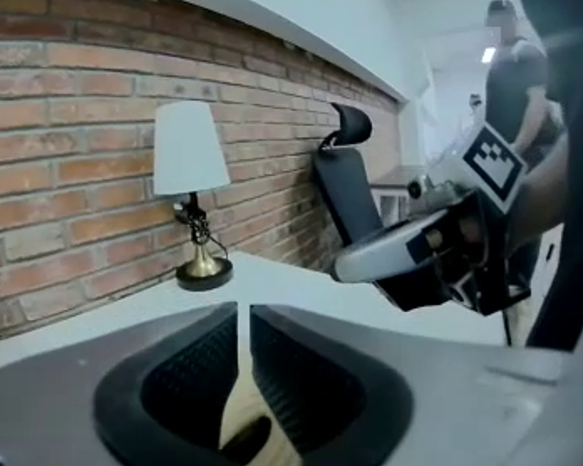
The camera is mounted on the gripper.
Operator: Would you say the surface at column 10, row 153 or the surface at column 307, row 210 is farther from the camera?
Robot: surface at column 307, row 210
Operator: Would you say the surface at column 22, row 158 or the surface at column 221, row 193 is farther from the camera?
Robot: surface at column 221, row 193
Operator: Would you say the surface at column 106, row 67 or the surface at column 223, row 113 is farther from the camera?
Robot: surface at column 223, row 113
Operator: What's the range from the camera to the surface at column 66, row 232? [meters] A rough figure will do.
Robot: 0.36
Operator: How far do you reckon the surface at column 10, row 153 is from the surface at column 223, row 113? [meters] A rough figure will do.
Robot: 0.53
